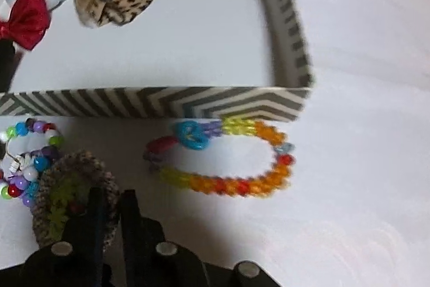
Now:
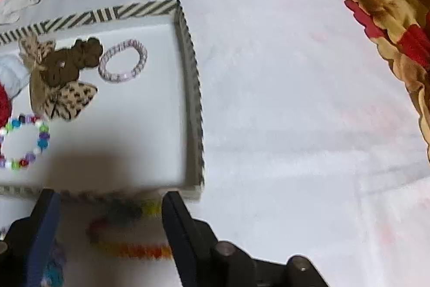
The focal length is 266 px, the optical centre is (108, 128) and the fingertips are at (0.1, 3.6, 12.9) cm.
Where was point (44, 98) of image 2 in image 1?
out of view
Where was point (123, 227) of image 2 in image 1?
[194, 150]
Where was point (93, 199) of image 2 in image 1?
[157, 105]
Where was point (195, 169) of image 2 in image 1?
[287, 74]
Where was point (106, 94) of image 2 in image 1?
out of view
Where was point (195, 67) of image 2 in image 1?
out of view
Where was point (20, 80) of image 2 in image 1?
out of view
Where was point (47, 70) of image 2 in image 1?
out of view
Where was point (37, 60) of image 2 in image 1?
out of view
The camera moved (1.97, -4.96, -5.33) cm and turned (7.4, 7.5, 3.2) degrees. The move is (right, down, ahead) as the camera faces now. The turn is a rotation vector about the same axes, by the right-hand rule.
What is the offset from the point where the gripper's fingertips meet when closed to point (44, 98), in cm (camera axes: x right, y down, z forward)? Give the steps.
Match in image 1: out of view, so can't triangulate
Depth by eye ≈ 25.2 cm
Right of the camera = (x − centre x) × depth / focal length = (44 − 108) × 25.2 / 266 = -6.1 cm
Down from the camera = (y − centre y) × depth / focal length = (98 − 128) × 25.2 / 266 = -2.8 cm
From the fingertips = (right, down, depth) − fingertips = (-6.1, -2.8, 25.2) − (0.1, 3.6, 12.9) = (-6.2, -6.4, 12.3) cm
If I closed now, would that point be between the fingertips? no
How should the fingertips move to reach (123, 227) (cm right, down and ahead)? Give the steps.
Match in image 1: (194, 150)
Lens distortion: too large to triangulate
Depth by eye ≈ 20.1 cm
Right of the camera ≈ 1.2 cm
Down from the camera ≈ 7.9 cm
From the fingertips = (right, down, depth) − fingertips = (1.2, 7.9, 20.1) − (0.1, 3.6, 12.9) = (1.1, 4.3, 7.2) cm
If I closed now, would that point be between the fingertips? no
